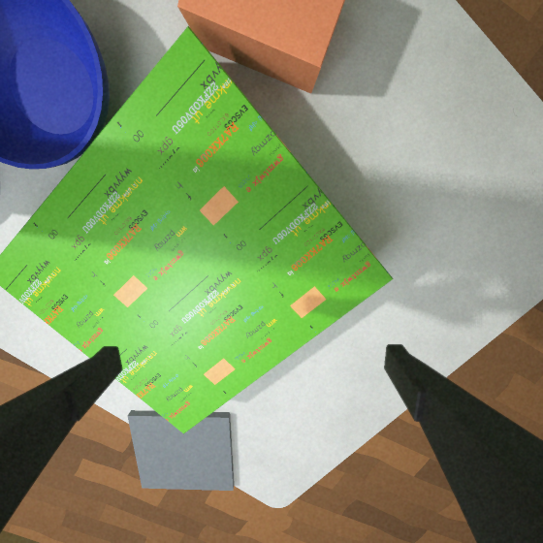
Prompt: the block near (268, 34) vs the spot at pixel (162, 306), which is further away
a. the block near (268, 34)
b. the spot at pixel (162, 306)
Response: b.

Prompt: For the box near (189, 243) and the tile near (182, 453), which is farther from the camera?
a. the box
b. the tile
Response: b.

Prompt: What distance is the bowl near (48, 83) from the camera at?
a. 193 millimetres
b. 90 millimetres
Response: a.

Prompt: What's the camera's distance to the spot at pixel (31, 180)?
a. 218 millimetres
b. 103 millimetres
c. 70 millimetres
d. 149 millimetres
Response: a.

